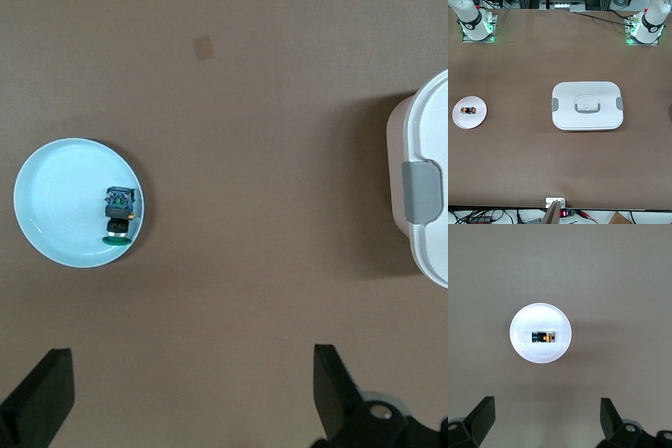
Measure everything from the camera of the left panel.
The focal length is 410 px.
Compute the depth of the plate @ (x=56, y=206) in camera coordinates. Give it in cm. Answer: Estimated at 59.1 cm.
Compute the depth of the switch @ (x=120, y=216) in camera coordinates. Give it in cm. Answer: Estimated at 55.4 cm.
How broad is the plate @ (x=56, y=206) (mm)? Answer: The plate @ (x=56, y=206): about 187 mm.
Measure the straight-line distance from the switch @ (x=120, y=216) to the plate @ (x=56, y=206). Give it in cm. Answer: About 11.0 cm.
